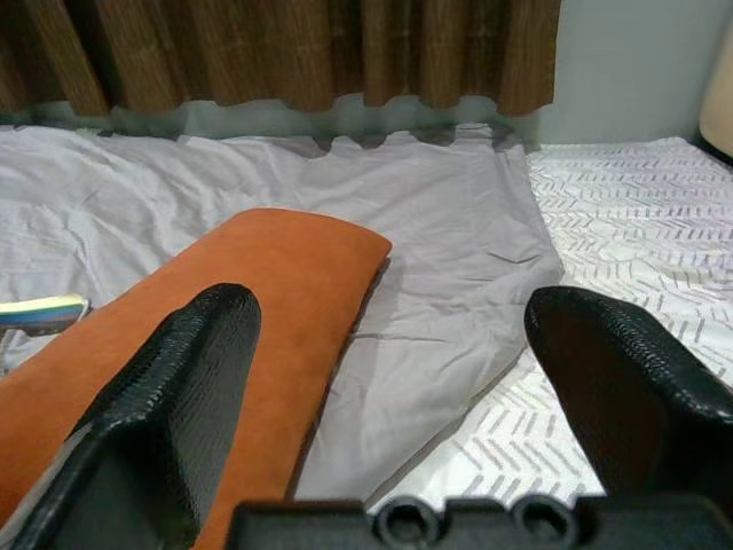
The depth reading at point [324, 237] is 528mm.
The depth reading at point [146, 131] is 1097mm.
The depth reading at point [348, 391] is 424mm.
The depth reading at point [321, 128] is 1054mm.
